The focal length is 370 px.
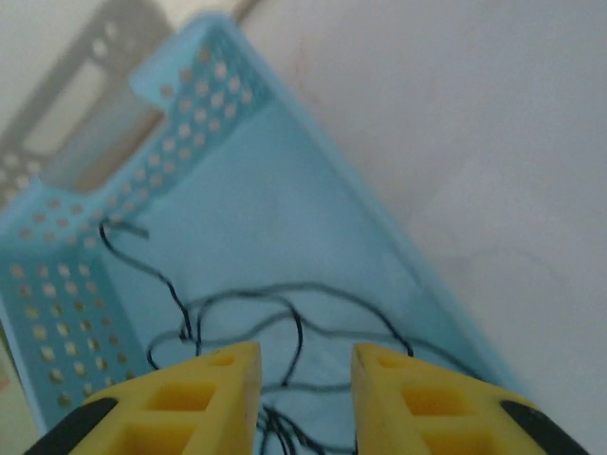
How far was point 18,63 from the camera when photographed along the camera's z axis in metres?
0.223

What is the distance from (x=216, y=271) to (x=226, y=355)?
183 mm

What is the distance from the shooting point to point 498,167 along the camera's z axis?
21.0 centimetres

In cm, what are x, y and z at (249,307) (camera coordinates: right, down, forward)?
(-3.4, 5.3, 24.7)

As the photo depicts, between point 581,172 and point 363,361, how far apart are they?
0.188 meters

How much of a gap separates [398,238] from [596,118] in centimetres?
14.4

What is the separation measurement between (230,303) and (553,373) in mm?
189

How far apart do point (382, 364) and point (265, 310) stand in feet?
0.565

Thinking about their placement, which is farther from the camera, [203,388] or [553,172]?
[553,172]

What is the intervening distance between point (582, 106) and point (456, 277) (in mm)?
114

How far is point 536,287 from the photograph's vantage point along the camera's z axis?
0.197 meters

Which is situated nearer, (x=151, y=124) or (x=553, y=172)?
(x=553, y=172)

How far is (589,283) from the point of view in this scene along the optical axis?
189mm

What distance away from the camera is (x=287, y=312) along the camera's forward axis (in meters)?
0.238

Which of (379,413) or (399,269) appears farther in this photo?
(399,269)

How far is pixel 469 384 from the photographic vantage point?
0.070 metres

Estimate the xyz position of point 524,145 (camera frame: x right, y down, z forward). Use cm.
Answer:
(12.5, -4.6, 20.7)

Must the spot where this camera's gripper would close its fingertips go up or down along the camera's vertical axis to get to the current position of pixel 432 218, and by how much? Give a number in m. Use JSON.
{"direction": "up", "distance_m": 0.039}

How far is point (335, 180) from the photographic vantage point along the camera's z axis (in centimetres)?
23.6

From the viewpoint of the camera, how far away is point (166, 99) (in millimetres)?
217

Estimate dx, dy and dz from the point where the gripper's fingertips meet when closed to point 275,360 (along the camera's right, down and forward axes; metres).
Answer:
(-0.018, 0.051, 0.143)

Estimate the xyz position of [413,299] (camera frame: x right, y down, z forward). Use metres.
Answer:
(0.063, 0.041, 0.212)

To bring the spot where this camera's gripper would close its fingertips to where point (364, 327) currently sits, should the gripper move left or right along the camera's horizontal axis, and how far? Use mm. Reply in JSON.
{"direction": "right", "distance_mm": 36}

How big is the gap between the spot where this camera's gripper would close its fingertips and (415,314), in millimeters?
134

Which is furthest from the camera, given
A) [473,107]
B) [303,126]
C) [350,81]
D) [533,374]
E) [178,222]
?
[178,222]

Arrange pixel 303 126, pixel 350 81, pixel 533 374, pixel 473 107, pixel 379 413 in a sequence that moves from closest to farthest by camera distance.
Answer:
pixel 379 413 < pixel 303 126 < pixel 533 374 < pixel 473 107 < pixel 350 81

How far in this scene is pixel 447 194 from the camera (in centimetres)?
21.8
